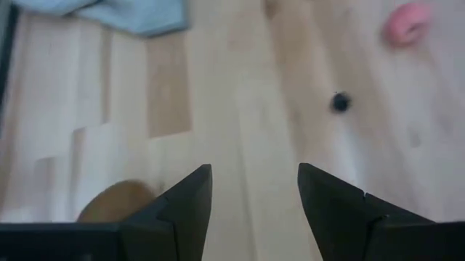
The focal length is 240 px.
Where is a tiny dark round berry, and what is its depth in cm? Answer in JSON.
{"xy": [341, 98], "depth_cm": 19.6}
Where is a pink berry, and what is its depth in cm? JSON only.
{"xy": [407, 25], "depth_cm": 19.1}
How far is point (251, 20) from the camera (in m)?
0.24
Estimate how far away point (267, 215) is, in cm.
19.0
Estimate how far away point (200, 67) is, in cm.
24.0
